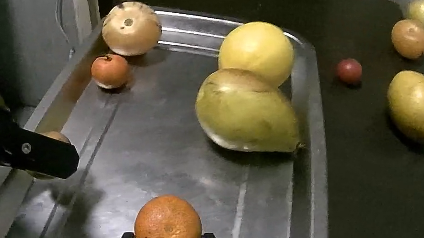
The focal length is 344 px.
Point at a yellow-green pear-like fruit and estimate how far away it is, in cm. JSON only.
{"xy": [245, 113], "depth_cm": 19.7}
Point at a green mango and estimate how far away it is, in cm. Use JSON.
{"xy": [419, 106], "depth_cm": 21.0}
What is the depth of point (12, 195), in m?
0.202
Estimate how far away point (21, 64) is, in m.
1.138
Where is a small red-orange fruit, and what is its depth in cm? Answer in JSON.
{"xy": [111, 70], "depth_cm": 25.6}
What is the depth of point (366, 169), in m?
0.226
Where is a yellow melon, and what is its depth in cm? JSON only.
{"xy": [257, 51], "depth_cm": 22.8}
